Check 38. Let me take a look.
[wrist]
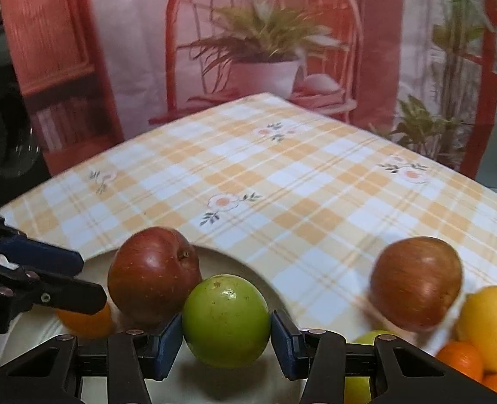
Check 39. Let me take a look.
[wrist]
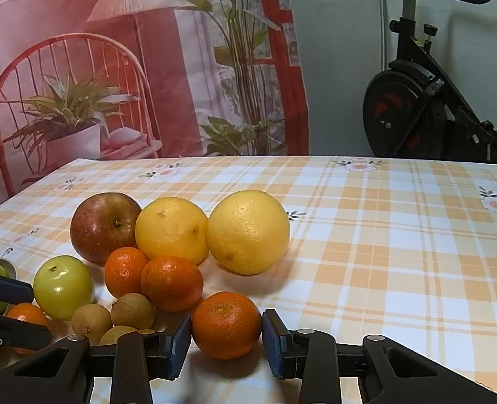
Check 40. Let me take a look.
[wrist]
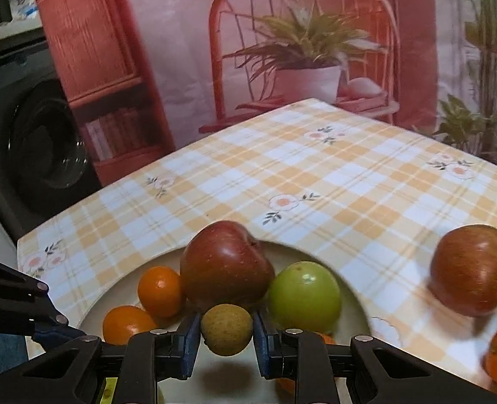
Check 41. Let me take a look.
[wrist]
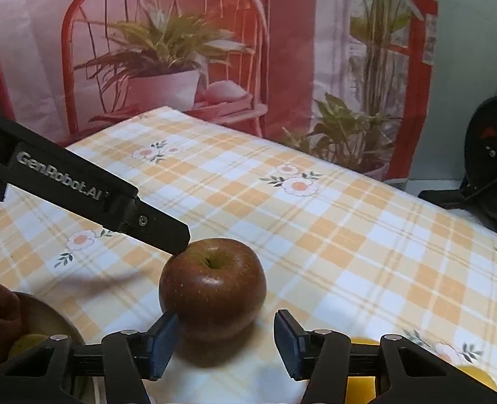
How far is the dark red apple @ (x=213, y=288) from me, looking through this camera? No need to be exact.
I'd estimate 15 centimeters.
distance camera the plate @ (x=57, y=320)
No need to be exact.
17 centimeters, roughly.
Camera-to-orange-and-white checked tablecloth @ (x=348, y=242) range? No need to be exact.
It's 27 centimeters away.
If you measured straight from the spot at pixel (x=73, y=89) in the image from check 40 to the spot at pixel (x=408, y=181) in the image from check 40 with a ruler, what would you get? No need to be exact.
About 66 centimeters.
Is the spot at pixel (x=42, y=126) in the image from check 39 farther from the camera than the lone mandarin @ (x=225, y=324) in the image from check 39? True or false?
True
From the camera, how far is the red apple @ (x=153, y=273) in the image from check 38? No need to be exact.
I'd say 17 centimeters.
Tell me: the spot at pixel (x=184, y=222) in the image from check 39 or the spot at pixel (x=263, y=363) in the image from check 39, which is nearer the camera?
The spot at pixel (x=263, y=363) in the image from check 39 is closer to the camera.
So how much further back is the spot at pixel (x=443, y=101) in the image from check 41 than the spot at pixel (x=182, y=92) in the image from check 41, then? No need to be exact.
Close to 50 centimeters.
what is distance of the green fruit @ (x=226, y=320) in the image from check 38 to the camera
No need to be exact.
It's roughly 12 centimeters from the lens.
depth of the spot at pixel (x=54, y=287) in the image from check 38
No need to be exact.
13 centimeters from the camera.
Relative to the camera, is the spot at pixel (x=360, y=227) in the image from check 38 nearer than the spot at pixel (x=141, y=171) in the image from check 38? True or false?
True
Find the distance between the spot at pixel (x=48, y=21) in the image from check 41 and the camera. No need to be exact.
Looks like 44 centimeters.
